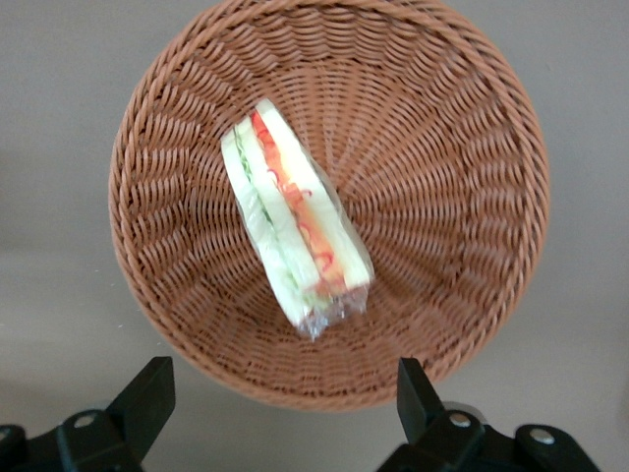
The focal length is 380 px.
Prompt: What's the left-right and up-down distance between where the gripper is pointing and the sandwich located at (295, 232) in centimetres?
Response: 0.1 cm to the right, 5.0 cm up

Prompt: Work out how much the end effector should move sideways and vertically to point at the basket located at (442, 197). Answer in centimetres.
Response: 10.9 cm to the right, 6.4 cm up

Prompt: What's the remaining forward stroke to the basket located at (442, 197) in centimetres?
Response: 13.8 cm

